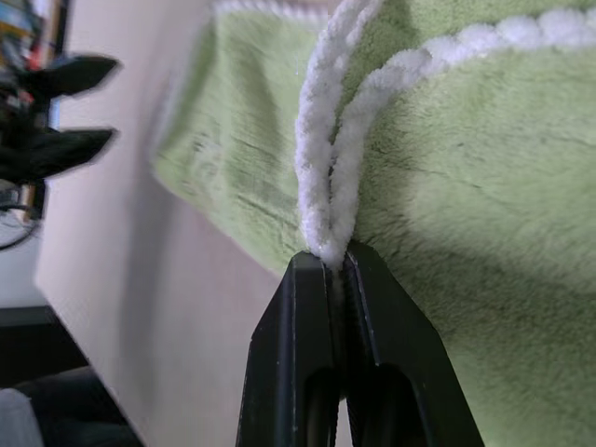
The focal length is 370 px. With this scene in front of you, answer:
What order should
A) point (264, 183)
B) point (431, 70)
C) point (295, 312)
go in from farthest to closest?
point (264, 183) → point (431, 70) → point (295, 312)

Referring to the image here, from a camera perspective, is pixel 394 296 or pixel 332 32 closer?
pixel 394 296

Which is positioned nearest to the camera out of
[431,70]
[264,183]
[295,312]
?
[295,312]

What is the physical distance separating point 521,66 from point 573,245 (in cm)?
3.9

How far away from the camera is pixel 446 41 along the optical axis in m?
0.09

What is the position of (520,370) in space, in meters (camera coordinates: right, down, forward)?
(0.049, 0.032, 0.078)

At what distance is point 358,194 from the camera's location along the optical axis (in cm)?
9.5

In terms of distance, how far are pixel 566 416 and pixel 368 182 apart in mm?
65

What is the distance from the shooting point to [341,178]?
9.1 cm

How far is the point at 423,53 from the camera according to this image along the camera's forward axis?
0.294 ft

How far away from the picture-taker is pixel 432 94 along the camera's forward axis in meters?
0.09

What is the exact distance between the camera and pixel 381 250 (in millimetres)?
93

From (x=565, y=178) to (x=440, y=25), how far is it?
0.151ft

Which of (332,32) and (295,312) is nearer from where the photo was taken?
(295,312)

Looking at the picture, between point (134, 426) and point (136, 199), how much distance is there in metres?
0.19

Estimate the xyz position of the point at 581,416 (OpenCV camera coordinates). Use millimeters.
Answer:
(58, 39, 73)

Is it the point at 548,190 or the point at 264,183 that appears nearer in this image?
the point at 548,190

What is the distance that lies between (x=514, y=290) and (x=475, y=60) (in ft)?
0.17

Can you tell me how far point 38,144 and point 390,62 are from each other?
229 millimetres

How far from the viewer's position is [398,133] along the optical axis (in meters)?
0.09

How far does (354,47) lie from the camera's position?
0.09 metres

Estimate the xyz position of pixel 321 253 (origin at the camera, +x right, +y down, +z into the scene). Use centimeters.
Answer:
(0.6, 0.7, 8.1)

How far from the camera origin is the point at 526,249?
0.08 metres
